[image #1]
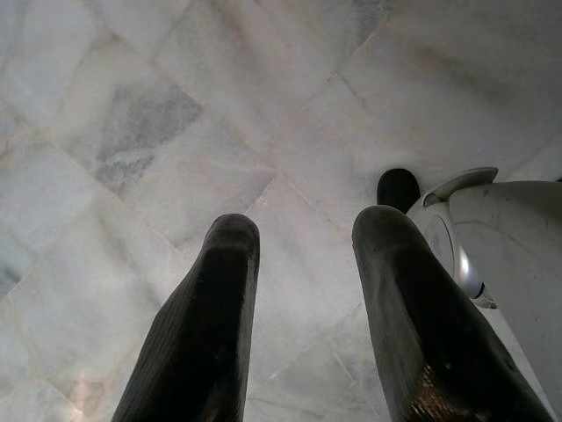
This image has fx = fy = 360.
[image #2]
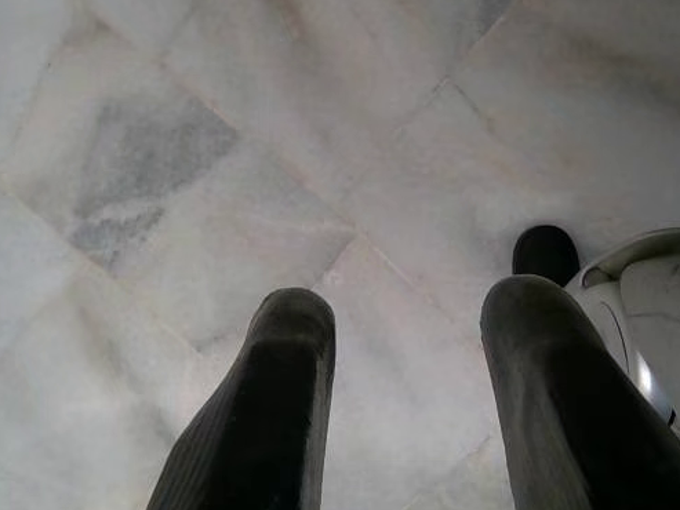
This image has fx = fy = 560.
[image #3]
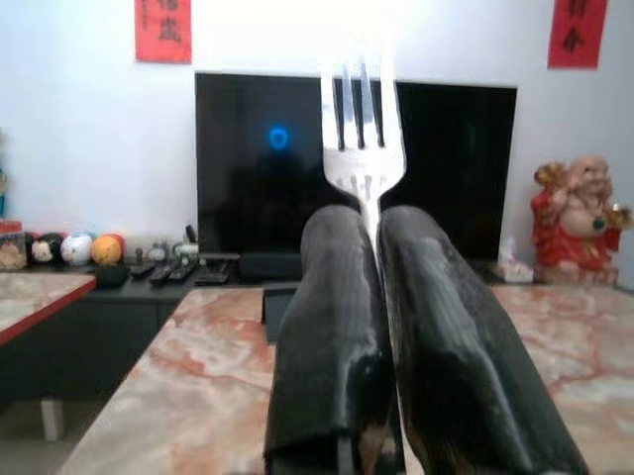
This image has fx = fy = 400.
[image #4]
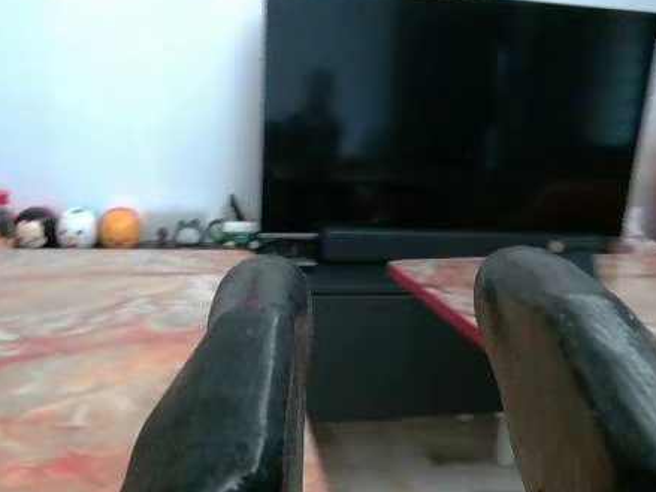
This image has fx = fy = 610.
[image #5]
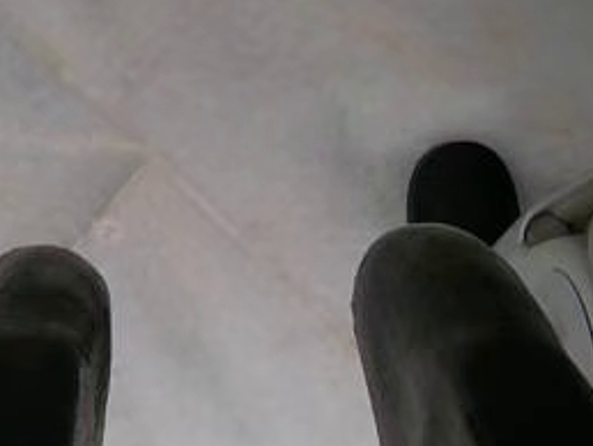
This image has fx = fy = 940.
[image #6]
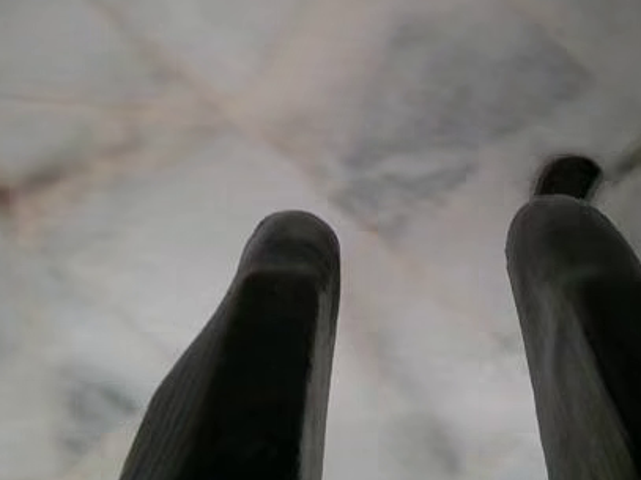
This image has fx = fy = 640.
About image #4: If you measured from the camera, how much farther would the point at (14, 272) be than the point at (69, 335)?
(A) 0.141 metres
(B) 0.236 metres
B
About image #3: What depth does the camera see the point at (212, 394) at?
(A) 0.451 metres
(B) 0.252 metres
A
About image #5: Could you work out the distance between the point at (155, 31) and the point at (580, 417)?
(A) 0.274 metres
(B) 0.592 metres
B
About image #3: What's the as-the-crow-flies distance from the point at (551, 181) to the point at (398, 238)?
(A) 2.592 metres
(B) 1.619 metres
B
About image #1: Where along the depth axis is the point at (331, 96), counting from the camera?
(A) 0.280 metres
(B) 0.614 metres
B
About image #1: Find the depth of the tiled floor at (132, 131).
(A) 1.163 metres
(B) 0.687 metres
B
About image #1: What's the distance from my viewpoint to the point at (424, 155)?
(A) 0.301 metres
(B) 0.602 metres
B
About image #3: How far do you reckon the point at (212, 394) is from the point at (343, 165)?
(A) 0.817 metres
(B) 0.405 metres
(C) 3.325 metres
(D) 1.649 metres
B
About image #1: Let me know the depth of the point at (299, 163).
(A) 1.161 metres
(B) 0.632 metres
B
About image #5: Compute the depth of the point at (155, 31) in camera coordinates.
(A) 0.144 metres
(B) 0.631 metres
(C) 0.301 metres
B
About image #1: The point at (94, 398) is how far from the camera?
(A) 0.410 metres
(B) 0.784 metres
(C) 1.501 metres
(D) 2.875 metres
B
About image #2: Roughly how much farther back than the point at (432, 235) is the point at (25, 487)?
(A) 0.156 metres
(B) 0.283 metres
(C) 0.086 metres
A
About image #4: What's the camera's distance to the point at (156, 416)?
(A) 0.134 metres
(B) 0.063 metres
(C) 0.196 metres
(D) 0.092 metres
B
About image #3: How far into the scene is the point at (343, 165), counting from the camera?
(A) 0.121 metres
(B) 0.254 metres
A
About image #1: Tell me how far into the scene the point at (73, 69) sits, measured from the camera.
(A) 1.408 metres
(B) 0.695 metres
B
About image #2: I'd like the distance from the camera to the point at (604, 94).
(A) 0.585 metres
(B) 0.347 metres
A
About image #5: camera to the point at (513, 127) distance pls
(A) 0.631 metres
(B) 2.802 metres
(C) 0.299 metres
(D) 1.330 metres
A
